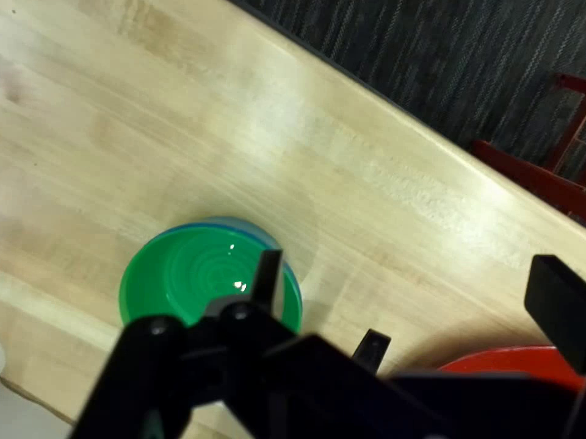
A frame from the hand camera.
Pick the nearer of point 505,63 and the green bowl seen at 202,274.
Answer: the green bowl seen at 202,274
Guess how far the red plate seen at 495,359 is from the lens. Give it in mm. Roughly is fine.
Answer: approximately 327 mm
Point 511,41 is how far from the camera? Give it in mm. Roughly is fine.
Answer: approximately 1154 mm
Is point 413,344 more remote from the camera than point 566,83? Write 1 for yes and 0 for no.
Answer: 0
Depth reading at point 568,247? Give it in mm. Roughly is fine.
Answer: approximately 314 mm
